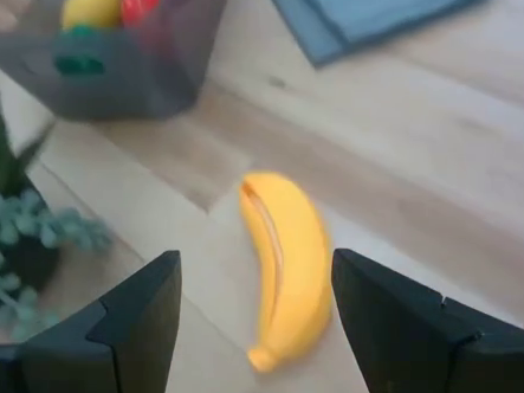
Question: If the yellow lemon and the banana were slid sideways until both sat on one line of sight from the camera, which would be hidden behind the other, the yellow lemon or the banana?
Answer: The yellow lemon.

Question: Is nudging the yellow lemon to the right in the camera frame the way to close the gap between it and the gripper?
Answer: Yes.

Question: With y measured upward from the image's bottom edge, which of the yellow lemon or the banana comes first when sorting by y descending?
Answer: The yellow lemon.

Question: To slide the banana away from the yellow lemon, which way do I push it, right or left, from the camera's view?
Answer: Right.

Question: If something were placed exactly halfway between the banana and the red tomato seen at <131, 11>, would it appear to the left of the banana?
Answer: Yes.

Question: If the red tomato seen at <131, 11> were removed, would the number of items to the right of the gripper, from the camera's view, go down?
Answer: No.

